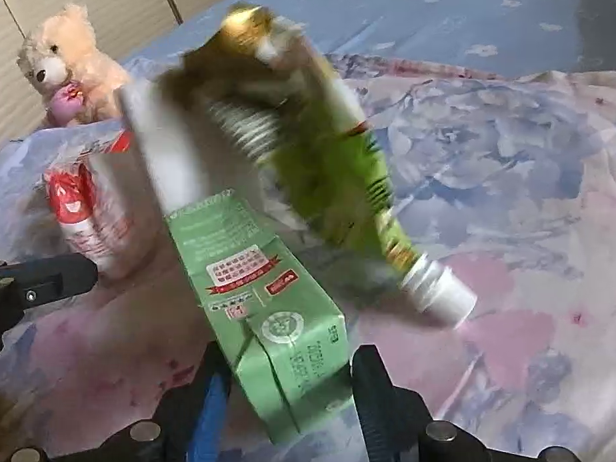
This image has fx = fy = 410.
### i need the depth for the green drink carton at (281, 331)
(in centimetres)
10.4 cm

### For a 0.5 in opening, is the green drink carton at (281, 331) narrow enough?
No

